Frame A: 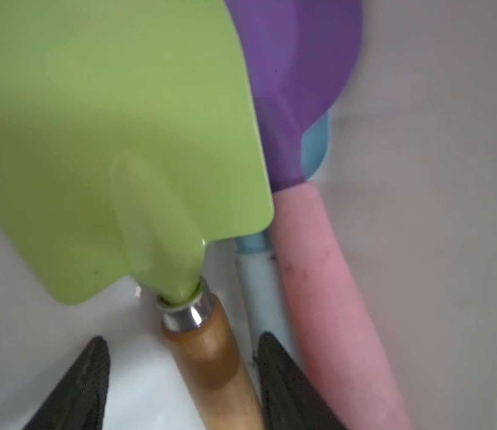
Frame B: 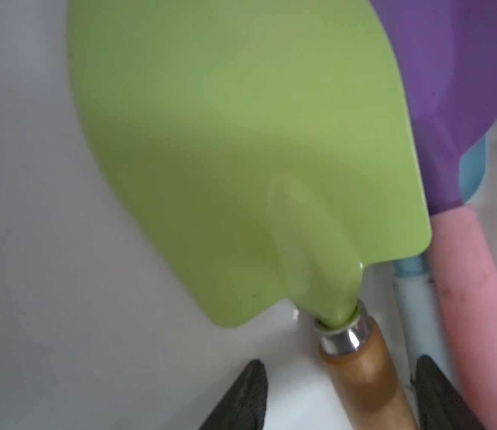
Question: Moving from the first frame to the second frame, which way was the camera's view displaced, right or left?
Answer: left

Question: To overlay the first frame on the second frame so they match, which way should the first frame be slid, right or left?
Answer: right

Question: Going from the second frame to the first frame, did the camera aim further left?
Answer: no

